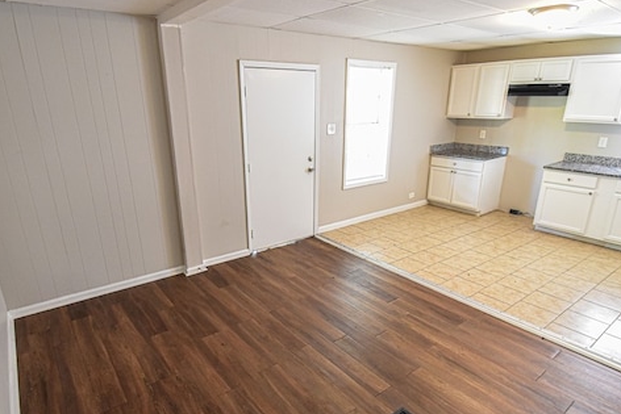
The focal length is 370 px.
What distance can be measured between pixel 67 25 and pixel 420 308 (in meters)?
3.68

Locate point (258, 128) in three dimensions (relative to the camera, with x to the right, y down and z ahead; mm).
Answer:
(-575, -855, 4172)

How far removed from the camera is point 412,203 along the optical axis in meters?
6.28

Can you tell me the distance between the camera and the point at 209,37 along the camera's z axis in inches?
145

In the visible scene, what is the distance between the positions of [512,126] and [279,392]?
17.6 ft

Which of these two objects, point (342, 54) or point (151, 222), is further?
point (342, 54)

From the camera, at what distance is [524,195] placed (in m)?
5.84

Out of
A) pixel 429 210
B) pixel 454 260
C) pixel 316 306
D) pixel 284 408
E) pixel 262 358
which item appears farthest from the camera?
pixel 429 210

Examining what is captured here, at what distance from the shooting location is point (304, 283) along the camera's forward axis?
372cm

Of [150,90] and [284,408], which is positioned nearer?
[284,408]

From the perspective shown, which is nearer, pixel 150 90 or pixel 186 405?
pixel 186 405

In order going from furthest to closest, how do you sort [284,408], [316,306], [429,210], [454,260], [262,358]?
[429,210]
[454,260]
[316,306]
[262,358]
[284,408]

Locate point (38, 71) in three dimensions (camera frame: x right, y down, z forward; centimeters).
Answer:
(-208, -103, 290)

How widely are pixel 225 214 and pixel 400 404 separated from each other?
267 cm

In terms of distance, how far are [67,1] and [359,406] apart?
3.44m

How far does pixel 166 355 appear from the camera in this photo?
262 cm

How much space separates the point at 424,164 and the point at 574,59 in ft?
7.51

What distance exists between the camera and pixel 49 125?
118 inches

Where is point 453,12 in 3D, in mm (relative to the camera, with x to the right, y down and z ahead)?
(1210, -1640, 3331)

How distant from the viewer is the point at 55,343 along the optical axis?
272 centimetres

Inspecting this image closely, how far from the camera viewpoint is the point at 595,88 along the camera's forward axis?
15.5ft

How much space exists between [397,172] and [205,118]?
3.22m

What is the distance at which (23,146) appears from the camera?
2914mm
